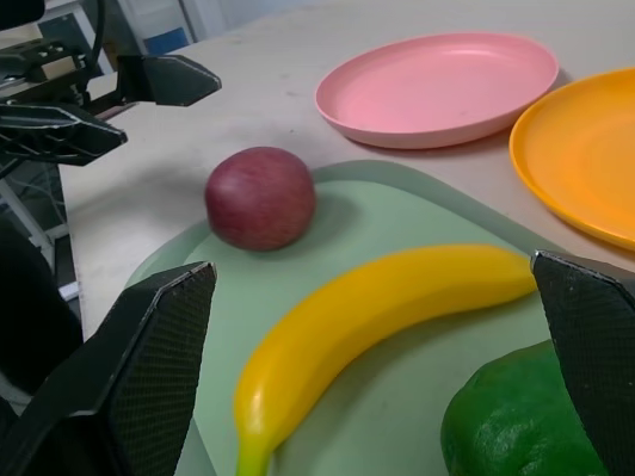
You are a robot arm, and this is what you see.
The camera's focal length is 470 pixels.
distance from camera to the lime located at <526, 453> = 4.8 inches
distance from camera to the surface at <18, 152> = 8.8 inches
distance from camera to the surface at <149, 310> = 2.8 inches
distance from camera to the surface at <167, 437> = 2.8 inches
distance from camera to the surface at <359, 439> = 7.1 inches
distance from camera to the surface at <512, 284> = 7.9 inches
